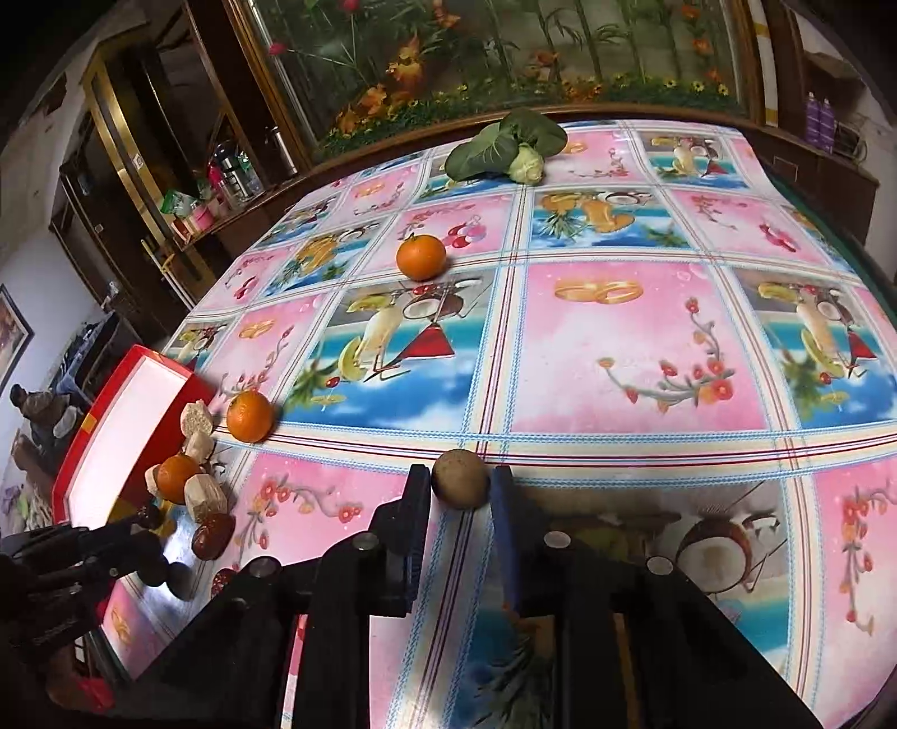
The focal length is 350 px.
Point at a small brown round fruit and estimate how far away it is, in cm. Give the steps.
Position in the image: (460, 478)
Endpoints: (461, 448), (461, 510)
Size in pixels = 510 − 448 = 62 px
Real size ≈ 2.3 cm
Depth = focal length × real size / size in pixels = 350 × 2.3 / 62 = 13.0 cm
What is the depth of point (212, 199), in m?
1.342
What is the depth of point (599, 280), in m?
0.193
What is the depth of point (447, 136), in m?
0.975
